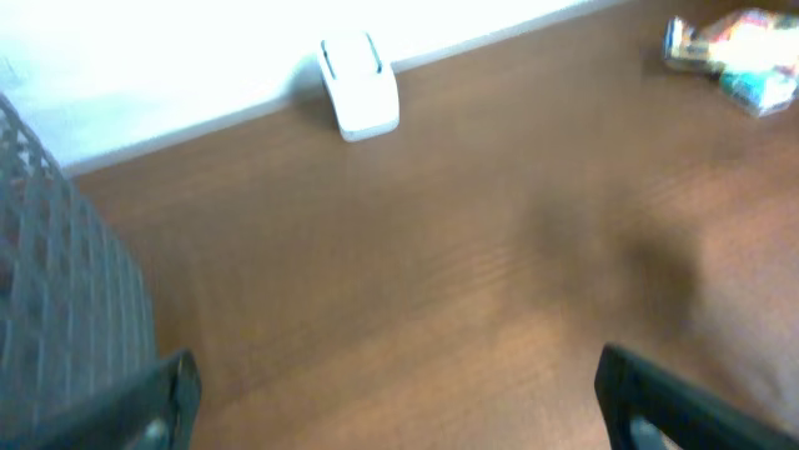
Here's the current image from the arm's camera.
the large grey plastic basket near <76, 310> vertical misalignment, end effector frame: 9 cm down
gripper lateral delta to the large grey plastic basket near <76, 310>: 21 cm to the left
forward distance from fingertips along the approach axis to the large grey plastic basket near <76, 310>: 14 cm
